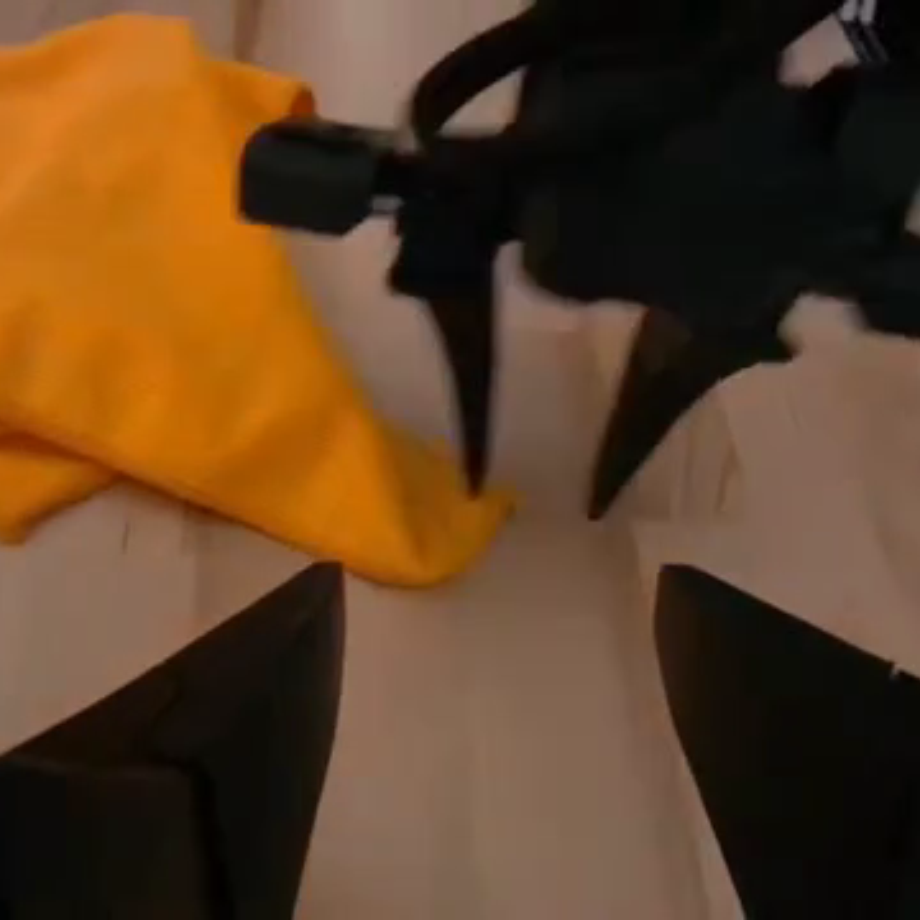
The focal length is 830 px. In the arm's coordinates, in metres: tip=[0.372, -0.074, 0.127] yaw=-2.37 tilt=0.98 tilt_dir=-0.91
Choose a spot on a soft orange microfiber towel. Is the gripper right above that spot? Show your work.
Soft orange microfiber towel: at (6, 241)
Going straight down, the gripper lands at: (405, 827)
Offset right in the image: about -0.131 m
Offset up in the image: about 0.152 m
Image right, in the arm's axes = (cos(yaw), sin(yaw)) = (cos(-2.37), sin(-2.37)) = (-0.717, -0.697)
Image up, in the arm's axes = (-sin(yaw), cos(yaw)) = (0.697, -0.717)
Move = offset right * image right + offset up * image up = -0.131 * (-0.717, -0.697) + 0.152 * (0.697, -0.717) = (0.200, -0.018) m
Target = tip + move = (0.372, -0.074) + (0.200, -0.018) = (0.572, -0.092) m
Distance to move = sqrt(0.200^2 + (-0.018)^2) = 0.201 m
Lined up (within 0.02 m)? 0.201 >= 0.02, so no
